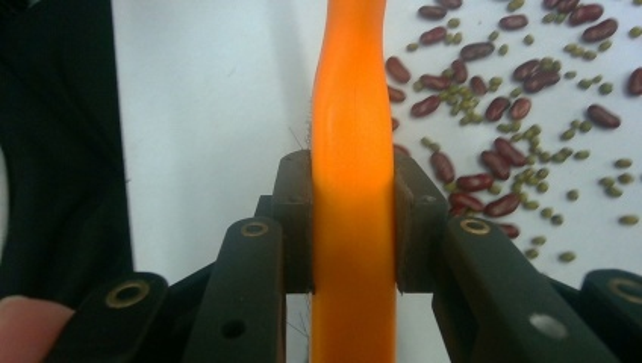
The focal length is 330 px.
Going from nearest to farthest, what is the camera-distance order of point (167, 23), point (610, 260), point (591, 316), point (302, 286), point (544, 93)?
point (591, 316) < point (302, 286) < point (610, 260) < point (544, 93) < point (167, 23)

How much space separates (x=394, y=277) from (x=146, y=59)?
19.3 centimetres

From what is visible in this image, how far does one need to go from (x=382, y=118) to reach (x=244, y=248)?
0.049 meters

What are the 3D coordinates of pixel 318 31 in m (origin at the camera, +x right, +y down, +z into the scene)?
(-0.001, -0.087, 0.187)

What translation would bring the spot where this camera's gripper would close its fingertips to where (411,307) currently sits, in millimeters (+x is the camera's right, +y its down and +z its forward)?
(31, 47, 32)

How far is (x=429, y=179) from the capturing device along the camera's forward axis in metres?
0.087

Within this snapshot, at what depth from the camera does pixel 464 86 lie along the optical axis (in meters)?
0.167

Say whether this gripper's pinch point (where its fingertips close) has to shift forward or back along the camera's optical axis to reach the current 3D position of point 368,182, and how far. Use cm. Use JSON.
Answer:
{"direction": "back", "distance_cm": 2.6}

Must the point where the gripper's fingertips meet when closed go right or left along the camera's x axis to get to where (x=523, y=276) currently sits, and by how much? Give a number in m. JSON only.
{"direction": "right", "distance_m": 0.027}

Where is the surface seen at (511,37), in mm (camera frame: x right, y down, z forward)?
(101, -77, 172)

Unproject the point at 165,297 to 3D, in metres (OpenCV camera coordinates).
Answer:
(-0.028, 0.021, 0.060)

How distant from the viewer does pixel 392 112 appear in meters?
0.169

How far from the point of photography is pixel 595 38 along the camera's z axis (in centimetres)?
16.4

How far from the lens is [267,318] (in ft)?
0.166

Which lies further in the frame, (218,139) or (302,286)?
(218,139)

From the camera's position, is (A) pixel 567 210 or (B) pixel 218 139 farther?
(B) pixel 218 139

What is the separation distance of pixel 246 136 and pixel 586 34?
182 millimetres

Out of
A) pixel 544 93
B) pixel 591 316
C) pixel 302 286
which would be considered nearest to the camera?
pixel 591 316

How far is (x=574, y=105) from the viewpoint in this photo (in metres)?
0.158

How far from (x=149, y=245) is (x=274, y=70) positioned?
11.5 cm

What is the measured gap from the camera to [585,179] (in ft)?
0.489

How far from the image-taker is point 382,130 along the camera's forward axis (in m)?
0.088

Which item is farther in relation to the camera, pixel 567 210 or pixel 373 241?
pixel 567 210

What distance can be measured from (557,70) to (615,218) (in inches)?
2.96

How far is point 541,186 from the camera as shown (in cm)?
14.9

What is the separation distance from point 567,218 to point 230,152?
6.43 inches

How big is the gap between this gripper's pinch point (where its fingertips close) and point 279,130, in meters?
0.077
